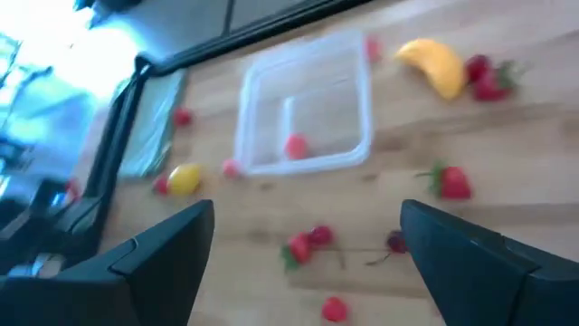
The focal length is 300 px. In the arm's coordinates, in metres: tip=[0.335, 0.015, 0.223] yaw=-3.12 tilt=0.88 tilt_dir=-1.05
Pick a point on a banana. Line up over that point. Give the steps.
Banana: pixel (432, 62)
Going straight down, the gripper lands at: (416, 256)
Gap right in the image ≈ 0.052 m
Gap up in the image ≈ 0.203 m
Image right, in the arm's axes = (cos(yaw), sin(yaw)) = (cos(-3.12), sin(-3.12)) = (-1.000, -0.022)
Image up, in the arm's axes = (-sin(yaw), cos(yaw)) = (0.022, -1.000)
Move = gap right · image right + gap up · image up = 0.052 · (-1.000, -0.022) + 0.203 · (0.022, -1.000) = (-0.048, -0.204) m
Goal = tip + move = (0.335, 0.015) + (-0.048, -0.204) = (0.287, -0.189) m
Length of the move = √((-0.048)² + (-0.204)²) = 0.210 m
Lined up already (within 0.02 m)? 0.210 ≥ 0.02, so no
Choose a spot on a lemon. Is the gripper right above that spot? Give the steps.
Lemon: pixel (184, 177)
Going straight down, the gripper lands at: (416, 256)
Gap right in the image ≈ -0.316 m
Gap up in the image ≈ 0.128 m
Image right, in the arm's axes = (cos(yaw), sin(yaw)) = (cos(-3.12), sin(-3.12)) = (-1.000, -0.022)
Image up, in the arm's axes = (-sin(yaw), cos(yaw)) = (0.022, -1.000)
Move = gap right · image right + gap up · image up = -0.316 · (-1.000, -0.022) + 0.128 · (0.022, -1.000) = (0.319, -0.121) m
Goal = tip + move = (0.335, 0.015) + (0.319, -0.121) = (0.654, -0.106) m
Length of the move = √(0.319² + (-0.121)²) = 0.341 m
Lined up (within 0.02 m)? 0.341 ≥ 0.02, so no
